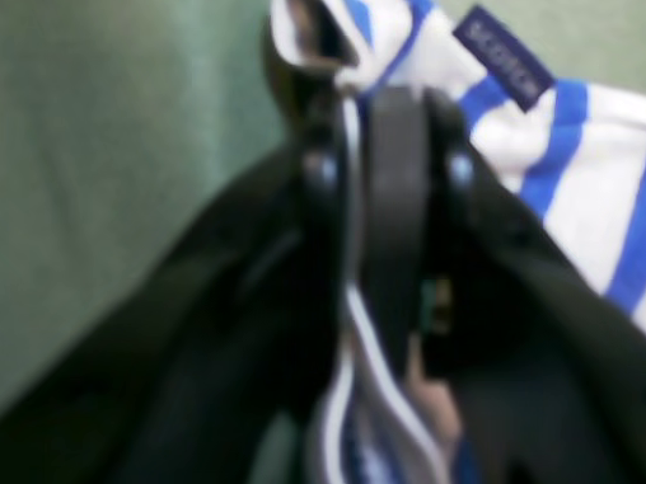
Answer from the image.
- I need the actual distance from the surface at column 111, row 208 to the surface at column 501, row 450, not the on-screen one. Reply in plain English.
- Straight line: 7.7 cm.
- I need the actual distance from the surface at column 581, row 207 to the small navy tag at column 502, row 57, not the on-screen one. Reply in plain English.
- Straight line: 3.0 cm.
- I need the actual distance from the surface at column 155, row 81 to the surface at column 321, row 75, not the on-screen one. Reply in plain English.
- Straight line: 3.3 cm.
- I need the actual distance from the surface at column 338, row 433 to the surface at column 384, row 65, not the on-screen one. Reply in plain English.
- Straight line: 5.8 cm.
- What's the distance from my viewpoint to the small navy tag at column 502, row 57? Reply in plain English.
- 12.1 cm from the camera.
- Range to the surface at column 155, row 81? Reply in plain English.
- Looks like 12.5 cm.
